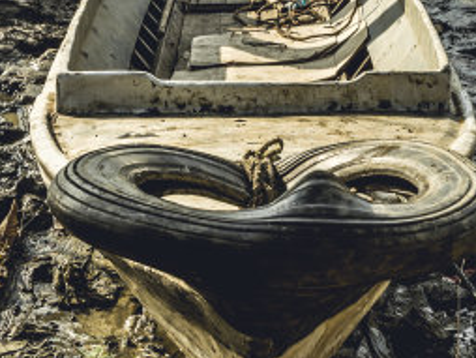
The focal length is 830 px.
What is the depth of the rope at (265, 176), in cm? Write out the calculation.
Opposite edges: (263, 143), (263, 205)
Real size ~ 26.3 cm
Size in the image = 205 - 143 = 62 px
Depth = focal length * real size / size in the image = 830 * 26.3 / 62 = 352.1 cm
